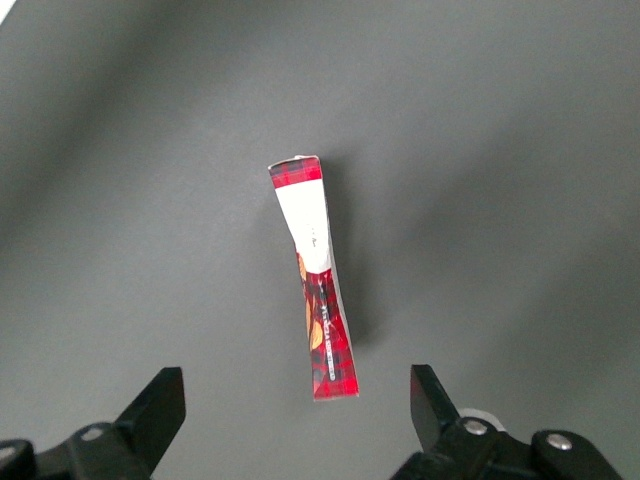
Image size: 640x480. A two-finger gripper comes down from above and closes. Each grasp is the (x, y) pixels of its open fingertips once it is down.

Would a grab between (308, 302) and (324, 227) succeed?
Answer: No

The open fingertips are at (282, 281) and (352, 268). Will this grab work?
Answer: Yes

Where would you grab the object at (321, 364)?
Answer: [[289, 284], [346, 275]]

